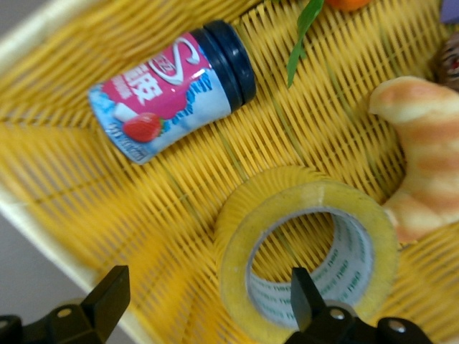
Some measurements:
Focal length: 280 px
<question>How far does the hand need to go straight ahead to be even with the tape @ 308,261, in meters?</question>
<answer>For the fingertips to be even with the tape @ 308,261, the arm must advance 0.054 meters.</answer>
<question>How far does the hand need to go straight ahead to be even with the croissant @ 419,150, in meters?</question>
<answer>For the fingertips to be even with the croissant @ 419,150, the arm must advance 0.029 meters.</answer>
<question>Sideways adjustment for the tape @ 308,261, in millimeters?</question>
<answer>Seen from the wrist camera, the tape @ 308,261 is offset from the fingertips by 73 millimeters to the right.</answer>
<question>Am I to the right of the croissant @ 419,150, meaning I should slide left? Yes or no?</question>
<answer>No.</answer>
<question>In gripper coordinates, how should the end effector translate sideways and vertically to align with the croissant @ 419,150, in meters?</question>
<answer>The sideways and vertical offset from the gripper's axis to the croissant @ 419,150 is 0.139 meters to the right and 0.072 meters up.</answer>
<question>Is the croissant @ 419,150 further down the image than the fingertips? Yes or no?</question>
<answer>No.</answer>
